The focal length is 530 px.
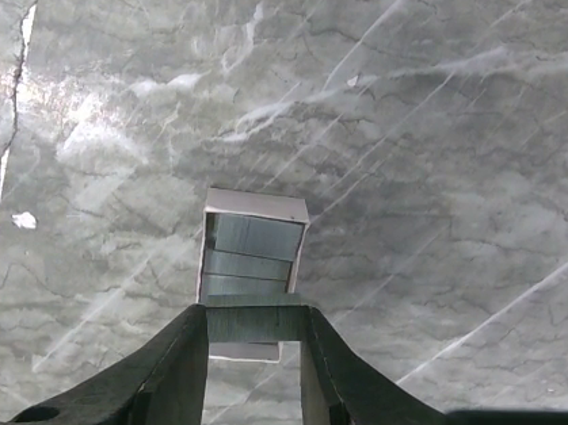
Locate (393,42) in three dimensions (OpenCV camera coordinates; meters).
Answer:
(0.029, -0.045, 0.147)

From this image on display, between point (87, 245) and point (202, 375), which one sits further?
point (87, 245)

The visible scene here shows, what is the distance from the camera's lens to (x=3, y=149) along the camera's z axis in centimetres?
15.1

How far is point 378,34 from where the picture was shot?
0.145 metres

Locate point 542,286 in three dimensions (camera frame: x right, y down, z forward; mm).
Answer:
(90, 26, 185)

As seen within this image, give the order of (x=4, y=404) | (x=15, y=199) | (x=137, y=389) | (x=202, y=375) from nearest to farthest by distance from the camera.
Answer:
1. (x=137, y=389)
2. (x=202, y=375)
3. (x=15, y=199)
4. (x=4, y=404)

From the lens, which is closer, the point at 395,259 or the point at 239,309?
the point at 239,309

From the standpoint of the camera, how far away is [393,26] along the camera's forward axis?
145 mm

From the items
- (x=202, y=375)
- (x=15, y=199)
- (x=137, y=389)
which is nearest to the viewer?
(x=137, y=389)

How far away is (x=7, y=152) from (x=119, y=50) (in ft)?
0.146

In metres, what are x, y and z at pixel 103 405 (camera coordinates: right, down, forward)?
(-0.027, 0.029, 0.077)

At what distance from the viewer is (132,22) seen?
0.458ft

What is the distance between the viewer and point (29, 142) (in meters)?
0.150

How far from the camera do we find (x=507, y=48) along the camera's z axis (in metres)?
0.149

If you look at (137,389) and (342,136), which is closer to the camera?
(137,389)

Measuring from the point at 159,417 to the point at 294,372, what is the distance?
113mm

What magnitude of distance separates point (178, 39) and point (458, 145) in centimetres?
8.5

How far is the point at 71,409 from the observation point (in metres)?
0.074

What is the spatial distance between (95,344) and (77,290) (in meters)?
0.023

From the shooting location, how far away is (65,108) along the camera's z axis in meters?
0.147

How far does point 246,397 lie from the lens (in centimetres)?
19.7

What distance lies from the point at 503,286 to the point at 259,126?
3.97 inches
